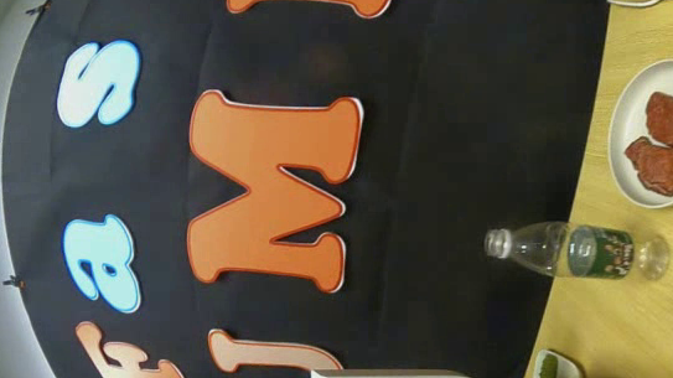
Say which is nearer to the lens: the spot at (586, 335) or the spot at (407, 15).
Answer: The spot at (586, 335).
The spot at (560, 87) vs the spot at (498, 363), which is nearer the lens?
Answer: The spot at (560, 87).
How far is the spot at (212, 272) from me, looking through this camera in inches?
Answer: 29.1in.
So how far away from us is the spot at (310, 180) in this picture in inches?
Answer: 27.3in.
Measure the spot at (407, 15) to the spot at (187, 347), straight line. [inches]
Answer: 34.4in.
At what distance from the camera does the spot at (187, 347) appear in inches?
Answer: 31.8in.
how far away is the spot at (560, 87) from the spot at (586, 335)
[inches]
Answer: 19.5in.
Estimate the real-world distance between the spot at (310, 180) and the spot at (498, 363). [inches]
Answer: 22.8in.
